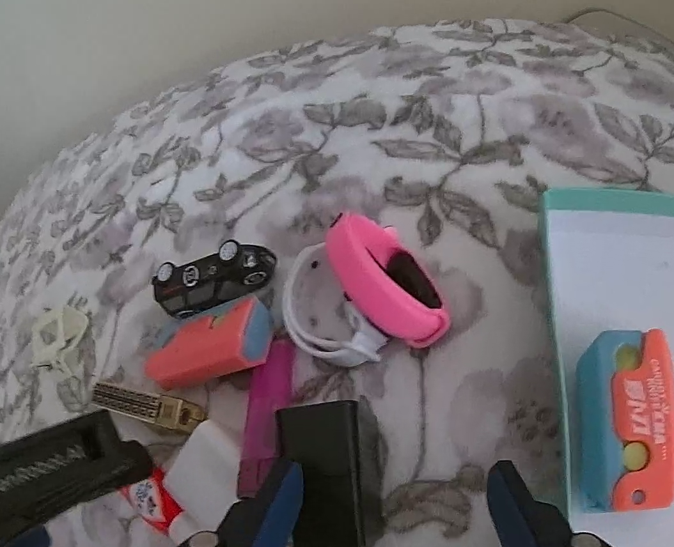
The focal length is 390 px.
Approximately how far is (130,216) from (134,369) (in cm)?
14.5

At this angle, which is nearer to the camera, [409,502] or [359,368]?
[409,502]

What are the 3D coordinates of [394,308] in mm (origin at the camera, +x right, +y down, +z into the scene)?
(22, 13, 145)

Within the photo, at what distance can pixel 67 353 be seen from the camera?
26.1cm

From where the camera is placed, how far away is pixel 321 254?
0.646 ft

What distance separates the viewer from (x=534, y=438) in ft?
0.432

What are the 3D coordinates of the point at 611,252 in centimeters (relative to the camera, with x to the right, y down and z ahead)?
(13.2, -1.7, 15.9)

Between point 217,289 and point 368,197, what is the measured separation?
9.8 centimetres

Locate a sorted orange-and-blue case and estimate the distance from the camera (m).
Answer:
(634, 417), 0.102 m

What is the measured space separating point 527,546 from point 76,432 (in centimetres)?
13.1

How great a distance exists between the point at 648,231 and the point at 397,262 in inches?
5.24

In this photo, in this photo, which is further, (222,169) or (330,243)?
(222,169)

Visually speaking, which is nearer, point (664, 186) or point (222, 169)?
point (664, 186)

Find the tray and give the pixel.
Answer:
(558, 294)

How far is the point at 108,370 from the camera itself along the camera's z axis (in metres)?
0.232

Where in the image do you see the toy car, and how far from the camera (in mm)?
(215, 283), 198 mm

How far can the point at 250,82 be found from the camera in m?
0.386

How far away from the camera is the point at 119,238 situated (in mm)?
306

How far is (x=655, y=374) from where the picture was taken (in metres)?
0.106

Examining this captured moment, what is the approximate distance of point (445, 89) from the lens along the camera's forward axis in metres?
0.271
